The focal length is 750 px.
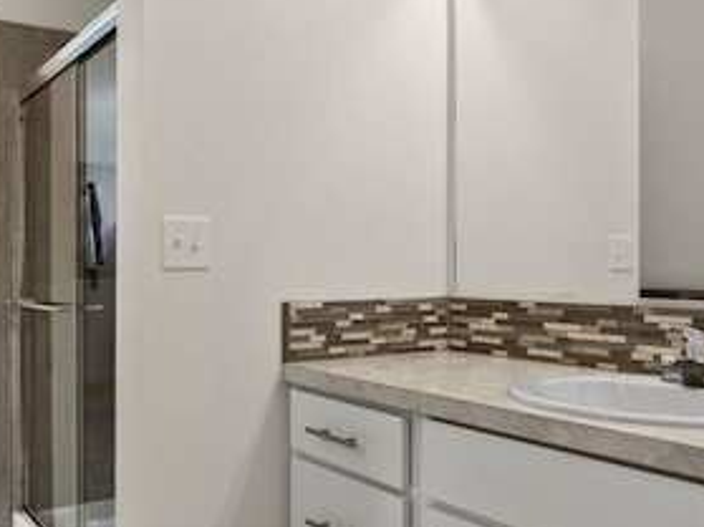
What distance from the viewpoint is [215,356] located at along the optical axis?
162 cm

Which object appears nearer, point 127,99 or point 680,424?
point 680,424

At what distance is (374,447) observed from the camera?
1.48 m

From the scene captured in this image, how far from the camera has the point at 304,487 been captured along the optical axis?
1662 mm

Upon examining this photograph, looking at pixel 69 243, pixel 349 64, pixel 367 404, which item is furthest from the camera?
pixel 69 243

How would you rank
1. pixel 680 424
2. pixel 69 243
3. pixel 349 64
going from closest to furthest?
1. pixel 680 424
2. pixel 349 64
3. pixel 69 243

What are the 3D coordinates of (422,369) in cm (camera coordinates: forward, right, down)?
(169, 15, 23)

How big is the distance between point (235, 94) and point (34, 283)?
5.13 feet

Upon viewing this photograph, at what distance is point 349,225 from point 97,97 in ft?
3.28

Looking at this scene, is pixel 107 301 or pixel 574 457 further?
pixel 107 301

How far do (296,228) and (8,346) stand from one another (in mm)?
1773

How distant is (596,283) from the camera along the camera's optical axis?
180 cm

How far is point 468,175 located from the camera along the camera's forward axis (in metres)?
2.03

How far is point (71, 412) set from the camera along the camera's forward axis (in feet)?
8.17

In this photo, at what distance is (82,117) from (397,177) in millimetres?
1147

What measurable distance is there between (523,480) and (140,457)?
78 cm

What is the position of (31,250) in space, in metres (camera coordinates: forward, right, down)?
(2.82, -1.27, -0.05)

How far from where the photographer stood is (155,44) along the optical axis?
1.54 m

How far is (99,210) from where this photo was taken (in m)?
2.22

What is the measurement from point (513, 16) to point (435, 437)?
1.15 metres

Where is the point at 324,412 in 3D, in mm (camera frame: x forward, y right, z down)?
(1615, -67, 320)

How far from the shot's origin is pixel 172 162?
1.56m

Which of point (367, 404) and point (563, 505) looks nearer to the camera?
point (563, 505)
